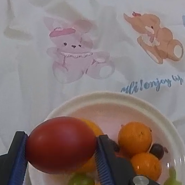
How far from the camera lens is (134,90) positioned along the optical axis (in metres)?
0.323

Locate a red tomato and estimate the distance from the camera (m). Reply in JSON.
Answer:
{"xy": [61, 149], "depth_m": 0.106}

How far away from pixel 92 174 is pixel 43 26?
267 mm

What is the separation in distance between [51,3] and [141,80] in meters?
0.242

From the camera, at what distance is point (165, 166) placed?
26.5 cm

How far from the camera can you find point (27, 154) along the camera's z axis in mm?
109

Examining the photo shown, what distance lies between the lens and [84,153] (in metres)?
0.111

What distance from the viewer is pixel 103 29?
15.40 inches

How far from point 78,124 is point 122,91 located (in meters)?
0.221

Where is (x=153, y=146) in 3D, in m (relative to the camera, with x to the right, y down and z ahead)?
(0.081, 0.070, 0.269)

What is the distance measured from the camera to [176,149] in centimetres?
27.0

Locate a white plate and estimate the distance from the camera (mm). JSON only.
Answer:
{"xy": [133, 104], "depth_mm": 305}

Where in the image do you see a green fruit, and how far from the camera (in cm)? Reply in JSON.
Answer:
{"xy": [80, 184], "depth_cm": 22.4}

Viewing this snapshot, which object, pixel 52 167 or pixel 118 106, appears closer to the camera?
pixel 52 167

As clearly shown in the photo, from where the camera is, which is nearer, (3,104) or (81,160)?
(81,160)

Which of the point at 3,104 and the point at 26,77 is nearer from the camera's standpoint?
the point at 3,104

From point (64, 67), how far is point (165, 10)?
0.294 m

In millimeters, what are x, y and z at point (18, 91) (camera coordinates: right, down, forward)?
(-102, -1, 285)

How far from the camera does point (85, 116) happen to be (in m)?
0.292

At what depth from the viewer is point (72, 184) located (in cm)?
22.5
